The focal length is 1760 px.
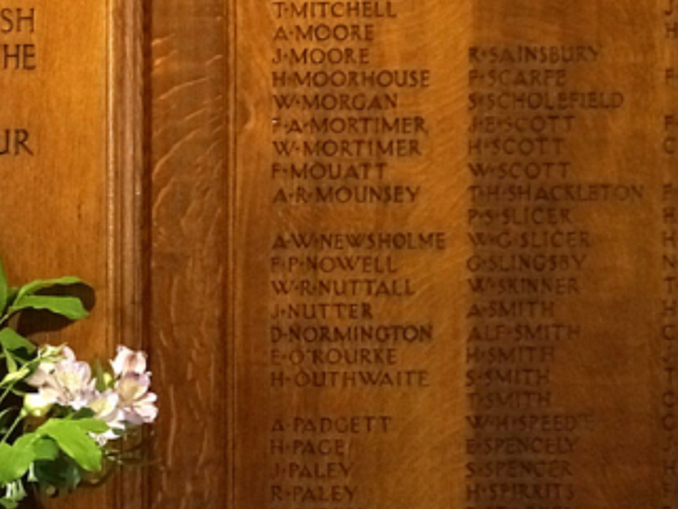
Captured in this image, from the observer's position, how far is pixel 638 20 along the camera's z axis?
9.11 ft

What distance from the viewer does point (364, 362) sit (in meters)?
2.72

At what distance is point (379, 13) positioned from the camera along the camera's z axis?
2.75 metres

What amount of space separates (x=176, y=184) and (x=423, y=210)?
1.26 feet

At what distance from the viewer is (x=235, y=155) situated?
8.94 feet

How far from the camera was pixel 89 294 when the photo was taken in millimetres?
2687

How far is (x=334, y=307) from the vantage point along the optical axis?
2.72 meters

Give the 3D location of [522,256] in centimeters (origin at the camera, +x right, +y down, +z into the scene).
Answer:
(28, 0, 275)

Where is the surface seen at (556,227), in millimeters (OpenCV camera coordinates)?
(337, -43, 2753)

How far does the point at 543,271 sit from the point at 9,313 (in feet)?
2.70

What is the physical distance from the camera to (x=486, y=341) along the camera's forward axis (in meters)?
2.74

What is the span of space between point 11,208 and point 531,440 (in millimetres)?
879

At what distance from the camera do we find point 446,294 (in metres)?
2.74

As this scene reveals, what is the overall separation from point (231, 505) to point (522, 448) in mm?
458

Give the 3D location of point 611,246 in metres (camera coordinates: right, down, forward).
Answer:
(0.42, -0.01, 2.76)

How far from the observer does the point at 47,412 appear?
8.39ft

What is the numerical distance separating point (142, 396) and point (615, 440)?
2.60 feet

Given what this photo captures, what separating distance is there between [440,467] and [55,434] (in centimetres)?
70
